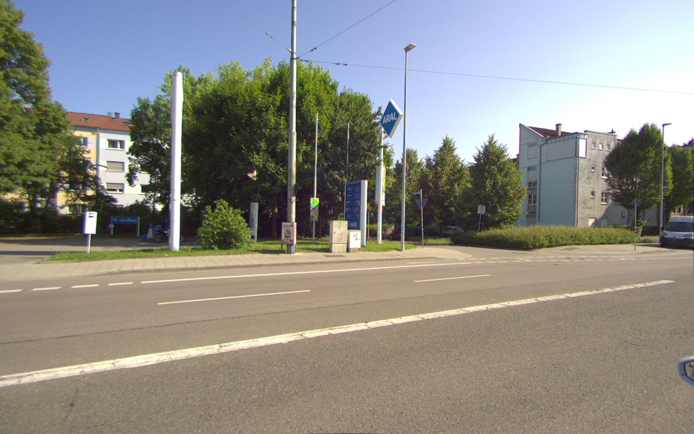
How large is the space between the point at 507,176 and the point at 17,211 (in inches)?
1570

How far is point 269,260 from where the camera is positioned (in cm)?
1267

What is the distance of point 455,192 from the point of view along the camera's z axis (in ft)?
119

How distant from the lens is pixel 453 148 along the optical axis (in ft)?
129

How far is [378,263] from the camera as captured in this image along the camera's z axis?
509 inches

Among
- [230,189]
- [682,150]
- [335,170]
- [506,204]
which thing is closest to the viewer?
[335,170]

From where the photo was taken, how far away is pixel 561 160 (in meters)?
39.7

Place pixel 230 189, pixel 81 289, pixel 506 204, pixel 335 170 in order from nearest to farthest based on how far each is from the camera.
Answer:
pixel 81 289
pixel 335 170
pixel 230 189
pixel 506 204

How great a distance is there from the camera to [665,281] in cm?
942

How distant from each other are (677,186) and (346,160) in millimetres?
34931

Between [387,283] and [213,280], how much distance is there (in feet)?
14.5

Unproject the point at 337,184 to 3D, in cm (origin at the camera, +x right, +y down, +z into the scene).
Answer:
(-74, -199, 2101)

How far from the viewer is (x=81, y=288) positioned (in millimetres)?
7820

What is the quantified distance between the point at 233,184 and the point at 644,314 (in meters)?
21.2

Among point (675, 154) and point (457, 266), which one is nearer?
point (457, 266)

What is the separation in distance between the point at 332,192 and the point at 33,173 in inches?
795

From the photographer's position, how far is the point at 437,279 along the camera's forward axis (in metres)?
9.45

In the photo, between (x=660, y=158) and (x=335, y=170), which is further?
(x=660, y=158)

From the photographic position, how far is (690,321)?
5.62 meters

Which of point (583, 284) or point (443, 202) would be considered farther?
point (443, 202)

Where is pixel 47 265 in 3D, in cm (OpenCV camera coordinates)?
(-908, 133, 1069)

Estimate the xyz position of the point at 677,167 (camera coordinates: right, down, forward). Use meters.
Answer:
(31.58, -4.77, 34.22)

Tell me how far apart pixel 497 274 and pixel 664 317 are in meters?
4.54
